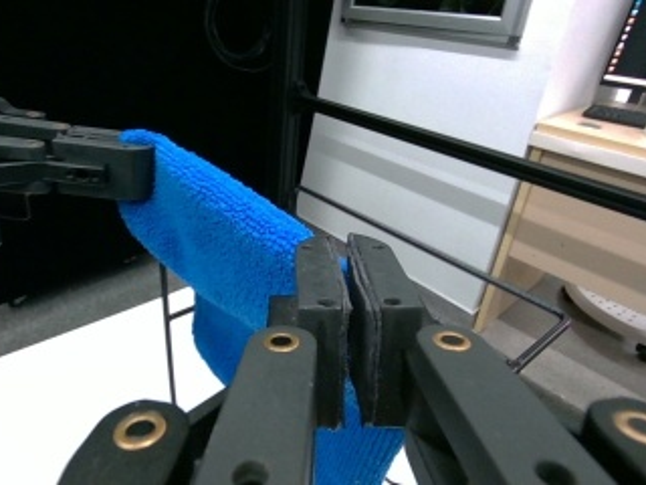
distant one of the spot at <158, 152>, the spot at <426, 132>	spot at <426, 132>
nearer item, the spot at <642, 344> vs the spot at <79, 182>	spot at <79, 182>
the spot at <529, 45> depth from viewpoint (centimeters)	117
distance from camera to the spot at <75, 316> (centimeters)	137
depth at the spot at <162, 31> (centimeters)	124
